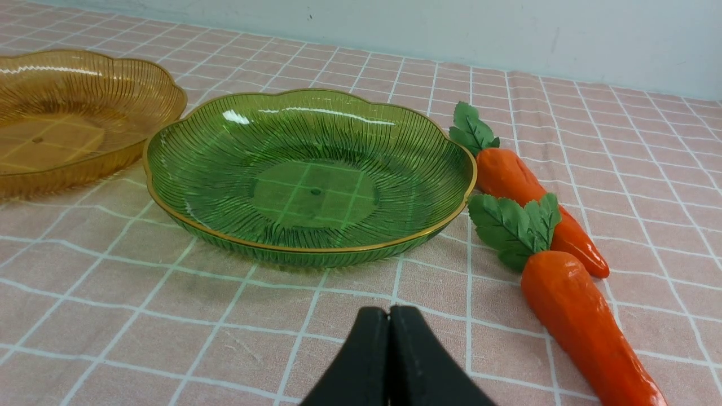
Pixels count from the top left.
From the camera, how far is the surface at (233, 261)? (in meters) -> 0.34 m
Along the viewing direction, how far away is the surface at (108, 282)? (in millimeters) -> 316 mm
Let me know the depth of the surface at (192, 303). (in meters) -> 0.31 m
